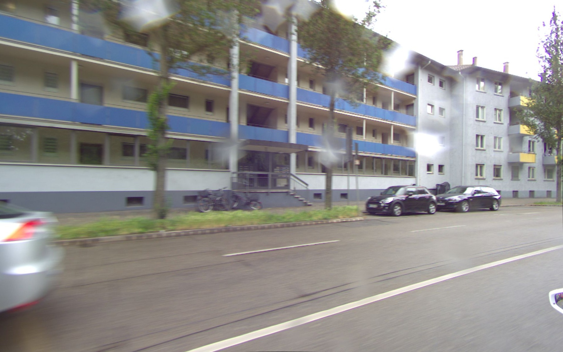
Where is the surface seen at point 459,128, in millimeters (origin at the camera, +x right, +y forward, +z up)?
(16914, 27849, 4602)

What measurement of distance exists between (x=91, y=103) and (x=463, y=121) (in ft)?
97.1

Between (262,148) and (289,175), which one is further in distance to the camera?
(289,175)

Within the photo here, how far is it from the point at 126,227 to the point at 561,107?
29.9m

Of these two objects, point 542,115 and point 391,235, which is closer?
point 391,235

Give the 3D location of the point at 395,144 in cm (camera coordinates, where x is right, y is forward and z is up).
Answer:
(919, 2370, 263)

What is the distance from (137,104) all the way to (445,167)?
2733 cm

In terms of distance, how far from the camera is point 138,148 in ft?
47.4

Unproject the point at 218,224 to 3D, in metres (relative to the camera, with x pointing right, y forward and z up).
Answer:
(-2.10, 9.35, -1.44)

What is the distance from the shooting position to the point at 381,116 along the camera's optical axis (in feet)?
74.3

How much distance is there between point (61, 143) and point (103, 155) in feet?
6.07

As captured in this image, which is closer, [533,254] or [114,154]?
[533,254]

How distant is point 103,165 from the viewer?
39.4 feet

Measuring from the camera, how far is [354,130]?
22.9 metres

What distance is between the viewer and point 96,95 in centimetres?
1349

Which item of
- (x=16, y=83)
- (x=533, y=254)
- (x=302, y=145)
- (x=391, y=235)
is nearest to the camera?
(x=533, y=254)

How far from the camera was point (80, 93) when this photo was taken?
13.2 metres

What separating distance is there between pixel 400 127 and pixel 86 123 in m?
23.2

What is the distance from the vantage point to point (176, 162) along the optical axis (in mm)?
14976

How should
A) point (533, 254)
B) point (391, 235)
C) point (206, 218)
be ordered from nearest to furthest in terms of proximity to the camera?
point (533, 254) < point (391, 235) < point (206, 218)

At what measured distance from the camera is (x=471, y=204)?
16.0 m

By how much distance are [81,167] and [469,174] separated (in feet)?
99.7

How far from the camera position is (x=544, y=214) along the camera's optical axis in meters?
13.6
